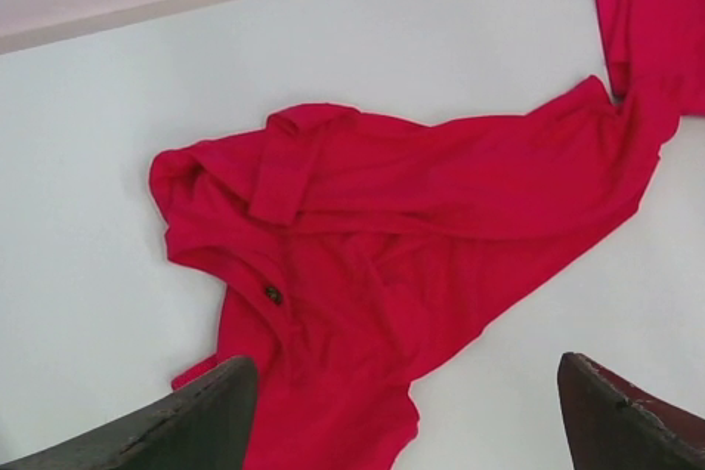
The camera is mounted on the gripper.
Q: How far do the arm's fingertips sit from the cloth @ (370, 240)? Tell me briefly.
A: The fingertips are 16.1in from the cloth.
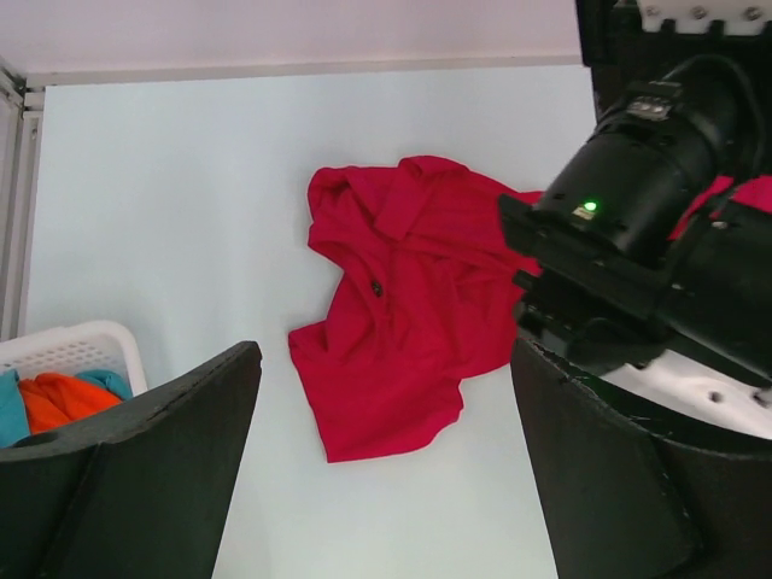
Q: How far do the arm's fingertips sit from the basket @ (87, 346)? Tell me briefly.
A: The fingertips are 17.5in from the basket @ (87, 346).
